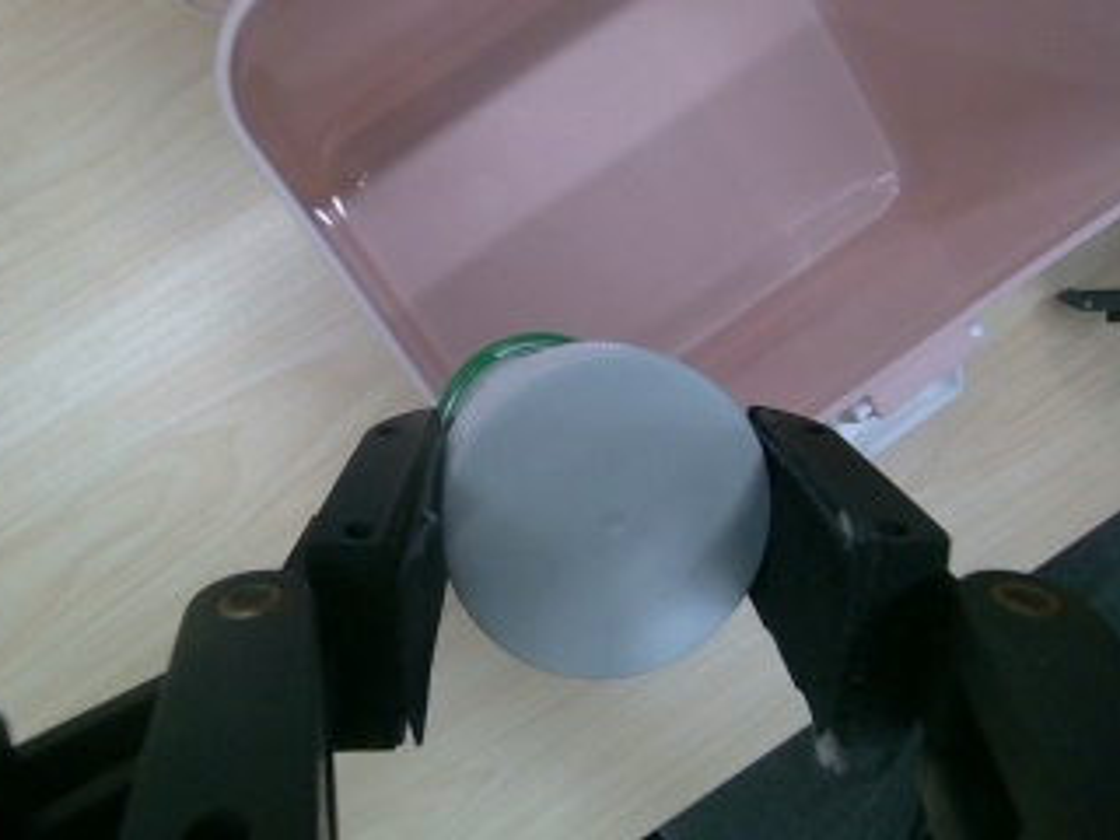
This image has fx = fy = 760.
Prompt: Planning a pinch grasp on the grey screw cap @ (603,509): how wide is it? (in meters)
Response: ~0.039 metres

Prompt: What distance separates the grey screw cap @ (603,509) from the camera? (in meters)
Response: ~0.086 metres

